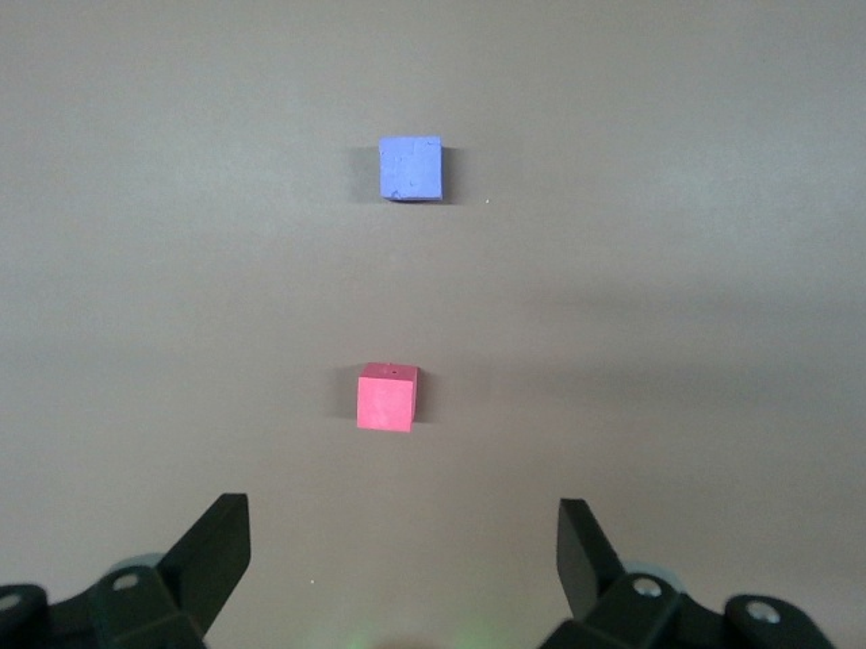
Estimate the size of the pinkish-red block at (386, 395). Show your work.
Real size ~ 7.3 cm
Opposite edges: (383, 429), (389, 364)
Apparent size = sqrt((389 - 383)**2 + (429 - 364)**2) = 65 px
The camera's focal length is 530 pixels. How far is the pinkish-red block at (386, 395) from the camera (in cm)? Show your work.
Distance = focal length * real size / apparent size = 530 * 7.3 / 65 = 59.5 cm
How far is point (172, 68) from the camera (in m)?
0.567
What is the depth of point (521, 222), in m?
0.585
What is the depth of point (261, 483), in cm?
65.7
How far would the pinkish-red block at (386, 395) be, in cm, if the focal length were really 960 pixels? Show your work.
Distance = focal length * real size / apparent size = 960 * 7.3 / 65 = 107.8 cm
